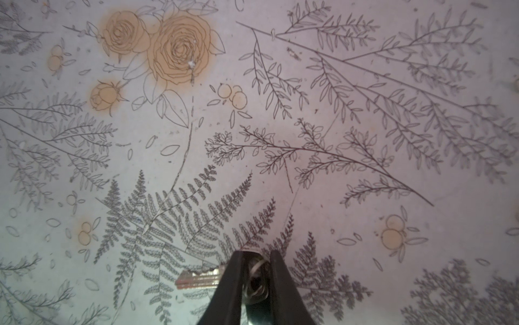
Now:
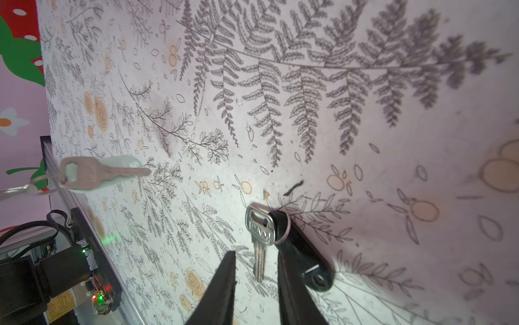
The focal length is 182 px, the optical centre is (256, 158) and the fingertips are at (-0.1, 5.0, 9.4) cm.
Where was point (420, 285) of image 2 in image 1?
out of view
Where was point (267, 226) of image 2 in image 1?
out of view
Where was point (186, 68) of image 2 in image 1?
[106, 251]
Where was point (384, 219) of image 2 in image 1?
out of view
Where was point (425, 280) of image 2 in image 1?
out of view
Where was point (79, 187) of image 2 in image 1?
out of view
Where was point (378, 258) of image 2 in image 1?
out of view
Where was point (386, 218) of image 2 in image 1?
out of view
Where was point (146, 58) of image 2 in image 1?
[36, 225]
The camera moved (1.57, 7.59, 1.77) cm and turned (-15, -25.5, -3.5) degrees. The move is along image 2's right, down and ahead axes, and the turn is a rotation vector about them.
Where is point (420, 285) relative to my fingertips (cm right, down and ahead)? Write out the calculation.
Same point in image 1: out of view, so can't triangulate
Depth: about 7.8 cm
Right of the camera: about 7.1 cm
Down from the camera: about 5.1 cm
Offset = (right, down, depth) - fingertips = (7.1, 5.1, 7.8) - (-0.1, 5.0, 9.4) = (7.2, 0.1, -1.6) cm
Between the fingers? no
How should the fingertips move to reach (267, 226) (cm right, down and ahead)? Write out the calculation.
Same point in image 1: out of view, so can't triangulate
Depth: about 11.1 cm
Right of the camera: about 0.7 cm
Down from the camera: about 3.9 cm
Offset = (right, down, depth) - fingertips = (0.7, 3.9, 11.1) - (-0.1, 5.0, 9.4) = (0.8, -1.1, 1.7) cm
Between the fingers? no
